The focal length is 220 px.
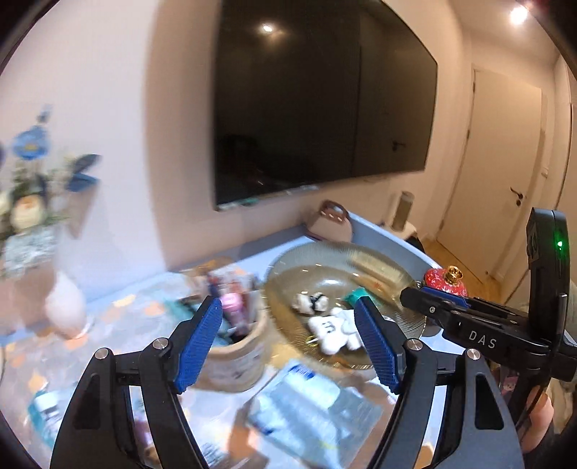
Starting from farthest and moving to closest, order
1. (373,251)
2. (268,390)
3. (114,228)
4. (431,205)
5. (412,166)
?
1. (431,205)
2. (412,166)
3. (373,251)
4. (114,228)
5. (268,390)

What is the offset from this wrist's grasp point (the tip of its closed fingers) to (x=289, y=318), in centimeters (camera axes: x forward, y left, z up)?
(19.3, -0.4, -8.2)

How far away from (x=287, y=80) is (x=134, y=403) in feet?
1.67

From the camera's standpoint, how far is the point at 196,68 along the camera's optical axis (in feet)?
0.79

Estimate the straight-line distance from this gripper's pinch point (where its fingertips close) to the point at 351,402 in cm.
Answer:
16.0

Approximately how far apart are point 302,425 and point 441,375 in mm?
184

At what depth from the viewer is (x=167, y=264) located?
0.39 meters

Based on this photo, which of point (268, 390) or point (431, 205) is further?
point (431, 205)

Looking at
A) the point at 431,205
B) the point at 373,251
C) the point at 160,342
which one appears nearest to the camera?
the point at 160,342

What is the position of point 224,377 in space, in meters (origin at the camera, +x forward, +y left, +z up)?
(0.194, 0.065, -0.141)

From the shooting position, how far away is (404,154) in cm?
61.8

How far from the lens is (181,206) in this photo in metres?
0.35

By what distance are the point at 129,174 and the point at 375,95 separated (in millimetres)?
525

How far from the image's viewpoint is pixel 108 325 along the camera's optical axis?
0.877 ft

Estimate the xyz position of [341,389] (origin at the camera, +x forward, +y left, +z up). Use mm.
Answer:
(195, -59, -159)

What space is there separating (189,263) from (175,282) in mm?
54

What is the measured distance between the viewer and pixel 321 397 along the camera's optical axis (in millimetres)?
185

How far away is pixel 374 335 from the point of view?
82mm

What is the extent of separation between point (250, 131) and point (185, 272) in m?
0.29

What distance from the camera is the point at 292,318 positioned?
32.6 cm

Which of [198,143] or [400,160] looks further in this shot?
[400,160]

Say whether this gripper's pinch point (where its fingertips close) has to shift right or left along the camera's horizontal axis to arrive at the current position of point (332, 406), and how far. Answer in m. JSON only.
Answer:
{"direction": "right", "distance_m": 0.047}

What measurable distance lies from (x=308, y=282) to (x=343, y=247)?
4.97 inches

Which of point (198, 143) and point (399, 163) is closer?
point (198, 143)

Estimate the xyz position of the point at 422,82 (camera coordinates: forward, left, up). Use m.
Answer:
(0.517, -0.474, 0.554)

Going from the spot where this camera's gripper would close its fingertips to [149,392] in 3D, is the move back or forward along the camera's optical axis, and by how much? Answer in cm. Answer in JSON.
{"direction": "back", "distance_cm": 8.5}

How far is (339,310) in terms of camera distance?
34.2cm
